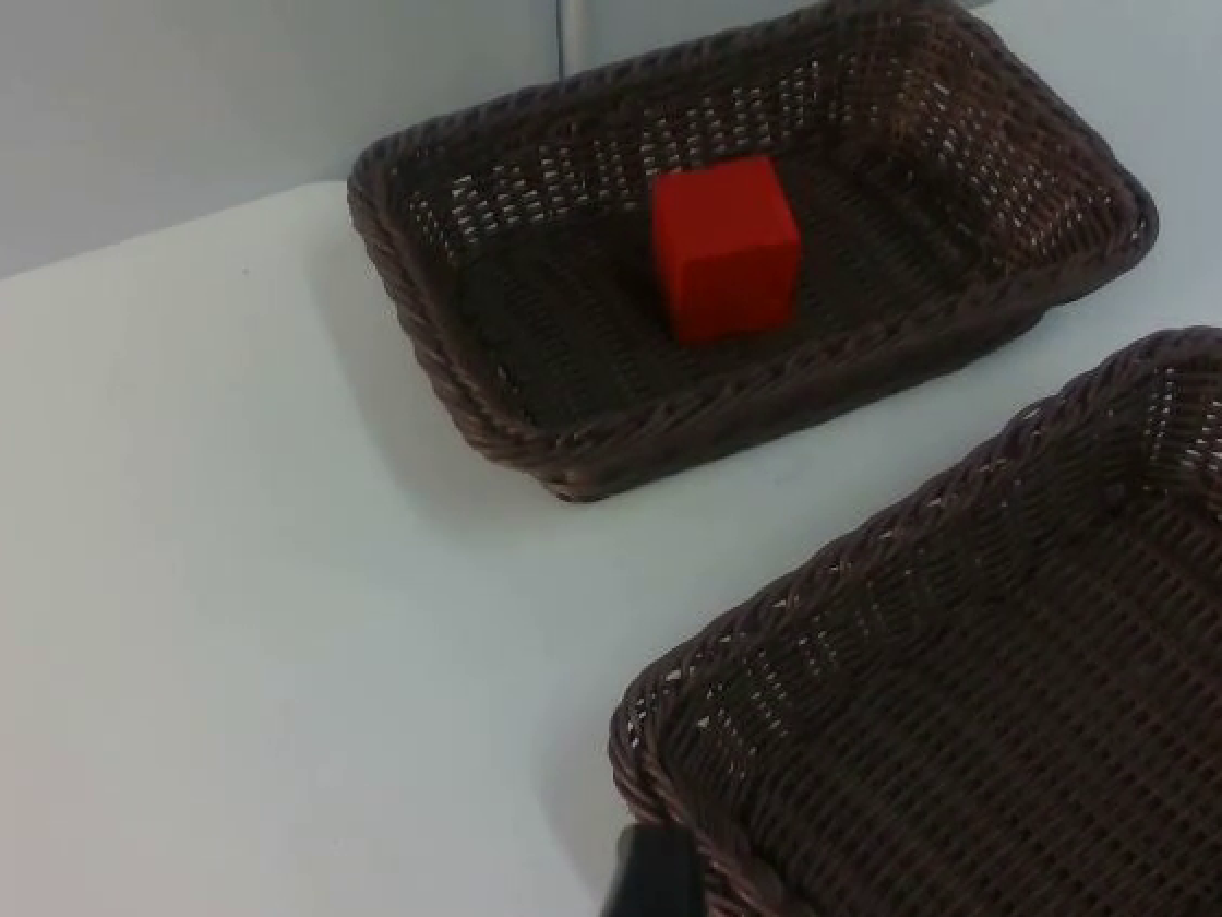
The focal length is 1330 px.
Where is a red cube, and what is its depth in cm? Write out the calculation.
Location: (727, 239)
Edge pixels: (712, 167), (744, 332)
Span in the image = sqrt((744 - 712)^2 + (332 - 167)^2) = 168 px
Real span: about 6.8 cm
Depth = focal length * real span / span in the image = 1330 * 6.8 / 168 = 53.8 cm
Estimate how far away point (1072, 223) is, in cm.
55.6
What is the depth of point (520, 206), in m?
0.596
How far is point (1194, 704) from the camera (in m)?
0.473
